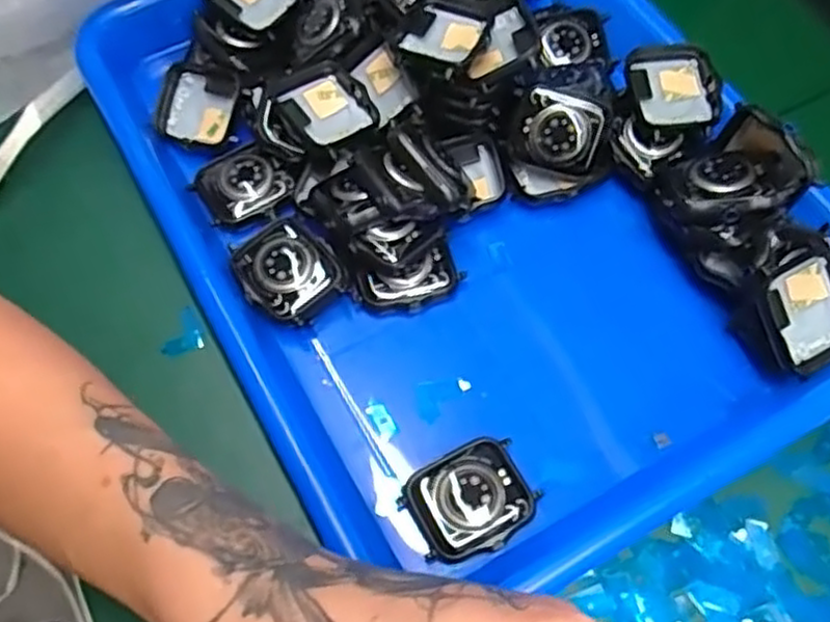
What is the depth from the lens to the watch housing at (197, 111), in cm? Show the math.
Edge pixels: (206, 71), (187, 146)
Actual size across the line of sight ≈ 3.7 cm
Size in pixels = sqrt((206 - 187)^2 + (146 - 71)^2) = 77 px
Focal length ≈ 750 px
Distance = focal length * actual size / size in pixels = 750 * 3.7 / 77 = 36.0 cm
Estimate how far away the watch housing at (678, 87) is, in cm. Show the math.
Edge pixels: (626, 87), (721, 87)
Actual size across the line of sight ≈ 4.2 cm
Size in pixels = 721 - 626 = 95 px
Distance = focal length * actual size / size in pixels = 750 * 4.2 / 95 = 33.2 cm
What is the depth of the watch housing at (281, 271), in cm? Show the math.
Edge pixels: (255, 234), (319, 311)
Actual size across the line of sight ≈ 4.2 cm
Size in pixels = sqrt((319 - 255)^2 + (311 - 234)^2) = 100 px
Distance = focal length * actual size / size in pixels = 750 * 4.2 / 100 = 31.5 cm
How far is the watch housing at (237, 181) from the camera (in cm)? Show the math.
Edge pixels: (208, 211), (284, 163)
Actual size across the line of sight ≈ 4.1 cm
Size in pixels = sqrt((284 - 208)^2 + (211 - 163)^2) = 90 px
Distance = focal length * actual size / size in pixels = 750 * 4.1 / 90 = 34.2 cm
